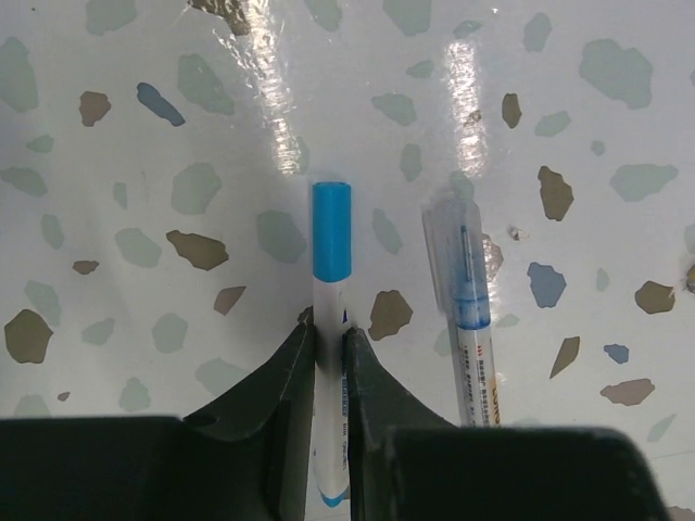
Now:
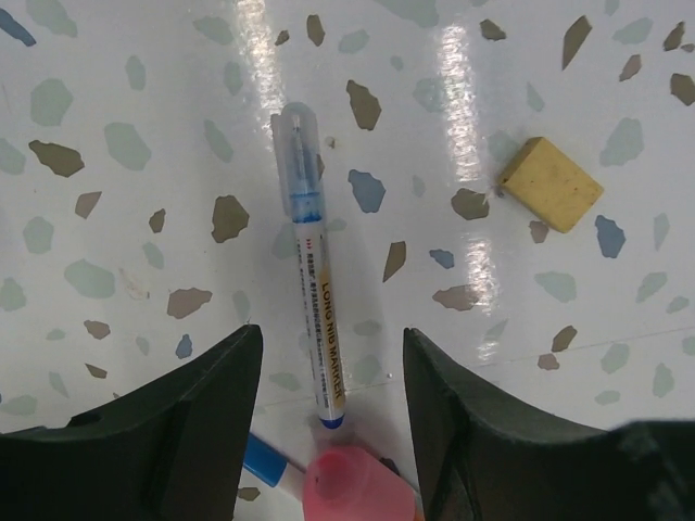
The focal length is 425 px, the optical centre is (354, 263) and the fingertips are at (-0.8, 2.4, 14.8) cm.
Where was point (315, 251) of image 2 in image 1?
[485, 357]
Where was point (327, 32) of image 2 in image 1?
[524, 112]
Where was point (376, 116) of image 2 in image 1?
[566, 206]
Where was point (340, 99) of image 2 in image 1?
[530, 186]
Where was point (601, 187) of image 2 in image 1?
out of view
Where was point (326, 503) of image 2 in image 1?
out of view
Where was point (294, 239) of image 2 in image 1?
[459, 341]
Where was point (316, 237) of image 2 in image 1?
[486, 342]
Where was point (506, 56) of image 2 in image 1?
out of view
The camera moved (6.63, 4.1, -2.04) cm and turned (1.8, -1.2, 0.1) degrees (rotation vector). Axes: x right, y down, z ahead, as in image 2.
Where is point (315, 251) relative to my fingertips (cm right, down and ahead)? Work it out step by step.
Same point in image 1: (485, 357)
Lens distortion: small
With the camera's turn undone = (485, 357) rotated by (-1.8, 1.2, -0.1) degrees = (496, 372)
Shift in x = 496 - 315 = 181 px
Pixels from centre = 496 - 354 = 142 px
Depth = (focal length * move right - pixels from centre * move ahead) / shift = (425 * 6.63 - 142 * (-2.04)) / 181 = (2817.75 - (-289.68)) / 181 = 3107.43 / 181 = 17.2 cm
Right of the camera = (x - centre x) * depth / focal length = (315 - 354) * 17.2 / 425 = -1.6 cm
Down from the camera = (y - centre y) * depth / focal length = (251 - 263) * 17.2 / 425 = -0.5 cm
From the fingertips = (right, down, depth) - fingertips = (-1.6, -0.5, 17.2) - (-0.8, 2.4, 14.8) = (-0.8, -2.9, 2.4) cm
Between the fingers? no
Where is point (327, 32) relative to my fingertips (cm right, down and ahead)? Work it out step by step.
Same point in image 1: (524, 112)
Lens distortion: small
With the camera's turn undone = (524, 112) rotated by (-1.8, 1.2, -0.1) degrees = (532, 125)
Shift in x = 532 - 327 = 205 px
Pixels from centre = 532 - 354 = 178 px
Depth = (focal length * move right - pixels from centre * move ahead) / shift = (425 * 6.63 - 178 * (-2.04)) / 205 = (2817.75 - (-363.12)) / 205 = 3180.87 / 205 = 15.5 cm
Right of the camera ~ -1.0 cm
Down from the camera ~ -8.6 cm
From the fingertips = (right, down, depth) - fingertips = (-1.0, -8.6, 15.5) - (-0.8, 2.4, 14.8) = (-0.2, -11.0, 0.7) cm
Between the fingers? no
